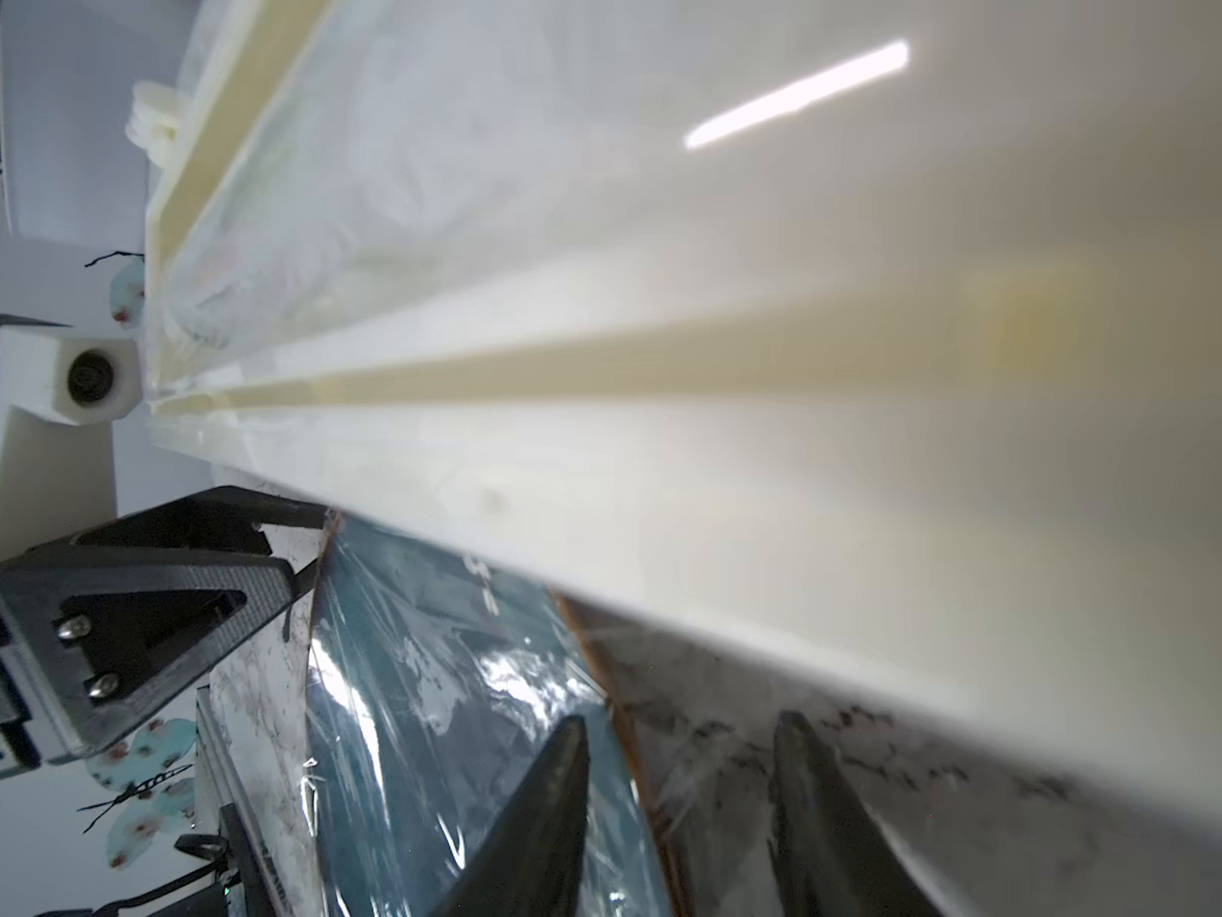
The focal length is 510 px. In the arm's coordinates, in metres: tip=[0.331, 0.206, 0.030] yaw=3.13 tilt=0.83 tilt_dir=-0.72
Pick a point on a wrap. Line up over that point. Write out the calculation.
Wrap: at (691, 786)
Going straight down, the gripper lands at: (734, 707)
Gap right in the picture ≈ -0.013 m
Gap up in the picture ≈ -0.021 m
Picture right, in the arm's axes = (cos(yaw), sin(yaw)) = (cos(3.13), sin(3.13)) = (-1.000, 0.012)
Picture up, in the arm's axes = (-sin(yaw), cos(yaw)) = (-0.012, -1.000)
Move = gap right × picture right + gap up × picture up = -0.013 × (-1.000, 0.012) + (-0.021) × (-0.012, -1.000) = (0.013, 0.021) m
Goal = tip + move = (0.331, 0.206) + (0.013, 0.021) = (0.344, 0.227) m
Distance to move = √(0.013² + 0.021²) = 0.025 m
Lined up before moving (within 0.02 m)? 0.025 ≥ 0.02, so no
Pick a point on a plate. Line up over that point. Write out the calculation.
Plate: at (437, 675)
Going straight down, the gripper lands at: (734, 707)
Gap right in the picture ≈ -0.101 m
Gap up in the picture ≈ -0.013 m (measured in the arm's xy plane; from this camera angle, the point appears above the landing spot)
Picture right, in the arm's axes = (cos(yaw), sin(yaw)) = (cos(3.13), sin(3.13)) = (-1.000, 0.012)
Picture up, in the arm's axes = (-sin(yaw), cos(yaw)) = (-0.012, -1.000)
Move = gap right × picture right + gap up × picture up = -0.101 × (-1.000, 0.012) + (-0.013) × (-0.012, -1.000) = (0.101, 0.012) m
Goal = tip + move = (0.331, 0.206) + (0.101, 0.012) = (0.432, 0.218) m
Distance to move = √(0.101² + 0.012²) = 0.102 m
Lined up before moving (within 0.02 m)? 0.102 ≥ 0.02, so no
